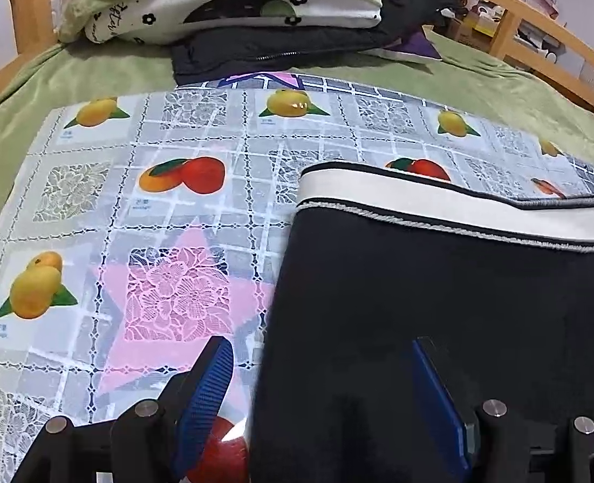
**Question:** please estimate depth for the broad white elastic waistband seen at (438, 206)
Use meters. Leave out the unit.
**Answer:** 0.224

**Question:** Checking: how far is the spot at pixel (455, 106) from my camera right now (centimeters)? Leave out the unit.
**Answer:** 50.5

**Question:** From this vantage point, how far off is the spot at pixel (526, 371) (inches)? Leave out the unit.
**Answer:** 6.7

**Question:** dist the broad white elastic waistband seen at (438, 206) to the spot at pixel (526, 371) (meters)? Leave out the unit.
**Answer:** 0.134

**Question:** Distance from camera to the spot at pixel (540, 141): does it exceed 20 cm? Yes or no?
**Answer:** Yes.

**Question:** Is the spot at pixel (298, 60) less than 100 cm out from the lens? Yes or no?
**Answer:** Yes.

